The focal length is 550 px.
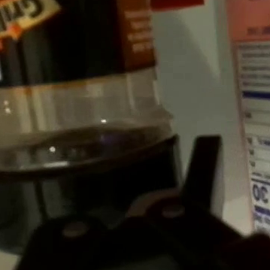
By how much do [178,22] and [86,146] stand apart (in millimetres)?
395

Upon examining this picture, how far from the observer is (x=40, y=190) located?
14.4 cm

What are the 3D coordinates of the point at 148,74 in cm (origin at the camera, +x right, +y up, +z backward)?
(0.4, 1.7, -15.4)

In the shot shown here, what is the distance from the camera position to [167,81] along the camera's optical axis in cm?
51.9

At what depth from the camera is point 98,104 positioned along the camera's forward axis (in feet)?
0.476

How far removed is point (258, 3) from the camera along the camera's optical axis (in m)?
0.153

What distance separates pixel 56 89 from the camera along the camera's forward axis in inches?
5.62

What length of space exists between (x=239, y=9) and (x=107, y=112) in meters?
0.052

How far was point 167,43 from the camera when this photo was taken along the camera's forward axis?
0.516m

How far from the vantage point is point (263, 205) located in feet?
0.562

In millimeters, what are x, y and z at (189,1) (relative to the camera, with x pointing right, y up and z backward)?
(19, 48, -198)

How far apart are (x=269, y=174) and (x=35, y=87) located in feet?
0.233

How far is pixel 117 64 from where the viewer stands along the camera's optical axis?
0.477 ft

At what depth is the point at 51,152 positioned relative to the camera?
14.5 cm

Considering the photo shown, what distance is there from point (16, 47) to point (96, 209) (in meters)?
0.044

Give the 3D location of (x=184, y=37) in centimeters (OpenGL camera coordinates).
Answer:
(4.6, 9.3, -52.5)
